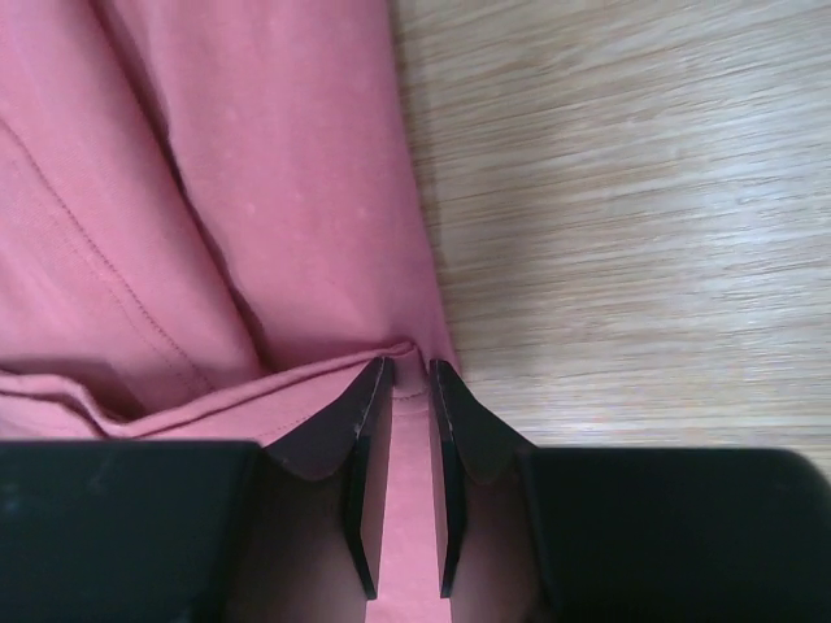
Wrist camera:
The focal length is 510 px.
> What is the projected distance from the fingertips to the cloth at pixel (214, 249) along the approach direction in millimetres? No need to be exact. Spell it out.
Twenty-seven millimetres.
> How far across, left or right, is the cloth at pixel (214, 249) from the jaws in millimetres? No need to be exact. Spell it out.
Left fifty-seven millimetres.
